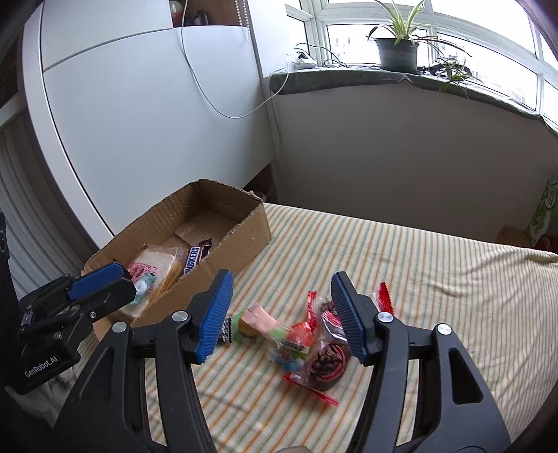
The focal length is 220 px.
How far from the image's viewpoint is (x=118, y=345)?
0.050 m

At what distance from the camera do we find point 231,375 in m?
0.163

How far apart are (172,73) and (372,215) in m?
0.776

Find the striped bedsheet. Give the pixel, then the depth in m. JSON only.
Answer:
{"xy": [436, 279], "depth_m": 0.198}

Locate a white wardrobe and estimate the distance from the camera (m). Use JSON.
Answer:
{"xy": [140, 115], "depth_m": 0.322}

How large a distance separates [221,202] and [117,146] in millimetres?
239

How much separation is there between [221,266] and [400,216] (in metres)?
0.689

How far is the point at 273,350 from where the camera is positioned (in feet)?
0.565

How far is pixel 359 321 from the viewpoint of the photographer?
7.3 cm

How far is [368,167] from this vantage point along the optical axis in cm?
65.1

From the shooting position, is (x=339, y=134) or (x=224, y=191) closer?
(x=224, y=191)

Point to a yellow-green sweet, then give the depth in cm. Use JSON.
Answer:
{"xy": [248, 328], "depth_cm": 19.1}

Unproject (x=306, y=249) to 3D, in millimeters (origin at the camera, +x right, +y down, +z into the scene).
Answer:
(34, 38, 274)

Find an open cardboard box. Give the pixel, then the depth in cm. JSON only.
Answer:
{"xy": [244, 240], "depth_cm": 24.6}

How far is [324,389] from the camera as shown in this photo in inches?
5.12

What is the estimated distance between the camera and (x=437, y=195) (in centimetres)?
57.5

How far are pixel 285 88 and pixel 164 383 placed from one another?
74.8cm

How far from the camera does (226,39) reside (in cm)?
44.1

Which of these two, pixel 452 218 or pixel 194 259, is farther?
pixel 452 218

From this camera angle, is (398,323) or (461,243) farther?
(461,243)

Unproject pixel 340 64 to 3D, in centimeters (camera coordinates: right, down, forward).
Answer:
(29.3, -75.9, 81.5)
